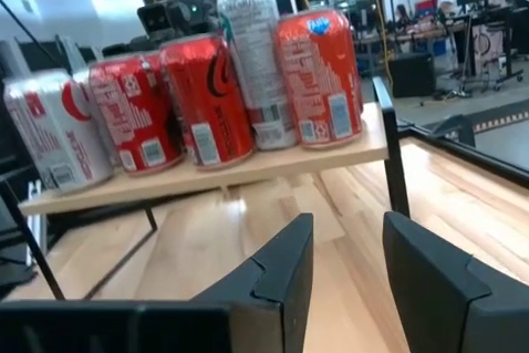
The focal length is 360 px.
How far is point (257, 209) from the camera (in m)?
0.60
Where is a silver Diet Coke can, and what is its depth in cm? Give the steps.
Position in the image: (47, 104)
Opposite edges: (33, 75), (87, 186)
Size in the image = √((87 − 33)² + (186 − 75)²) = 123 px
Real size ≈ 11.9 cm
Depth = focal length × real size / size in the image = 360 × 11.9 / 123 = 34.8 cm
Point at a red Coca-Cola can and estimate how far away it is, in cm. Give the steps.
Position in the image: (196, 61)
Opposite edges: (189, 38), (231, 163)
Size in the image = √((231 − 189)² + (163 − 38)²) = 132 px
Real size ≈ 11.9 cm
Depth = focal length × real size / size in the image = 360 × 11.9 / 132 = 32.5 cm
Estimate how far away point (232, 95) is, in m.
0.34
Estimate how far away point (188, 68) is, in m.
0.31
